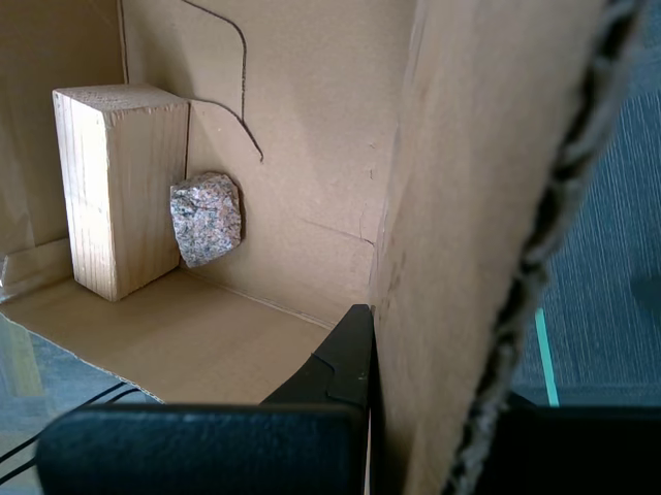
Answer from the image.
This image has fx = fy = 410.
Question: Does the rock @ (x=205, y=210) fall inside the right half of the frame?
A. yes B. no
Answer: B.

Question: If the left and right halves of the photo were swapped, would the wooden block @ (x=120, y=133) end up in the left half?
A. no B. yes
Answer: A.

